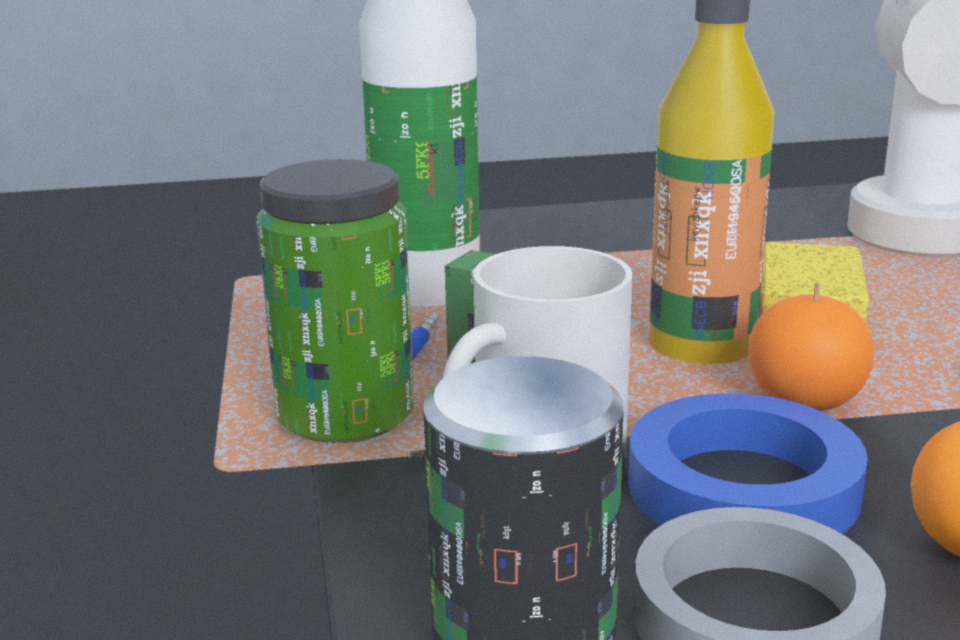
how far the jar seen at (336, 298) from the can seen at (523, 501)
21.4 cm.
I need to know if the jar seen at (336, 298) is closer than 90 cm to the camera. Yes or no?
Yes.
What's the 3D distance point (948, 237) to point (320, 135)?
339.6 cm.
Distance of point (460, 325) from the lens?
69.5 cm.
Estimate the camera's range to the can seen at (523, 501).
41.3 cm.
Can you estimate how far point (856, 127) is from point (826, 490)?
418.7 cm.
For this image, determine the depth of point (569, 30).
411.4 cm.
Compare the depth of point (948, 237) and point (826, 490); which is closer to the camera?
Point (826, 490).
